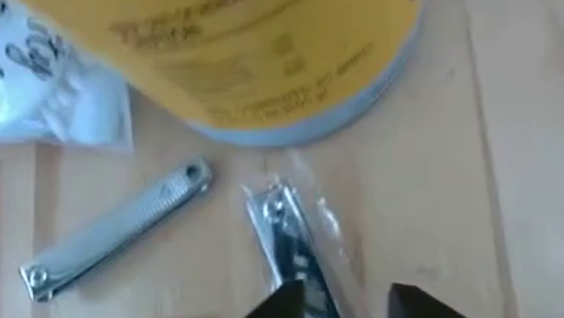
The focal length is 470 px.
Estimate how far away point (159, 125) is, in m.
0.181
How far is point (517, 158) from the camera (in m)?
0.143
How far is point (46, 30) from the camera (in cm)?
17.3
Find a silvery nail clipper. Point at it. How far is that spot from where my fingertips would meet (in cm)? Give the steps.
Where the fingertips would meet: at (347, 297), depth ≈ 10.9 cm
Silvery nail clipper: at (93, 245), depth ≈ 17.1 cm
Ahead = object depth - fingertip depth = 17.1 - 10.9 = 6.2 cm
Right of the fingertips ≈ -8.7 cm
Down from the fingertips ≈ -0.8 cm
Distance = √(ahead² + right² + down²) = √(6.2² + (-8.7)² + (-0.8)²) = 10.7 cm
